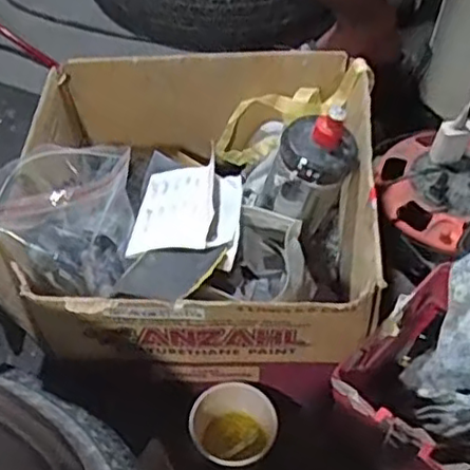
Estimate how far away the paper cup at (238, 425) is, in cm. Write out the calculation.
Edge pixels: (187, 425), (278, 425)
True size ≈ 10.4 cm
Size in the image = 278 - 187 = 91 px
Focal length ≈ 700 px
Depth = focal length × true size / size in the image = 700 × 10.4 / 91 = 80.0 cm
